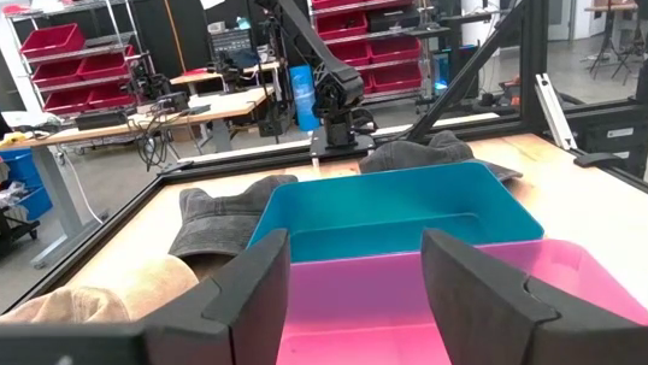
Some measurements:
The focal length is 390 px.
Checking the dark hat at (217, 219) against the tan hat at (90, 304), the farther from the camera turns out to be the dark hat.
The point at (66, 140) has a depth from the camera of 2.06 m.
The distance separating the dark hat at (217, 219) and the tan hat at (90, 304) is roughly 0.17 m.
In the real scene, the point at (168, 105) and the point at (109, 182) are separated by 1.72 m, point to point.
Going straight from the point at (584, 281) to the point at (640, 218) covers 0.25 m.
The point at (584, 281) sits 0.27 m from the camera.
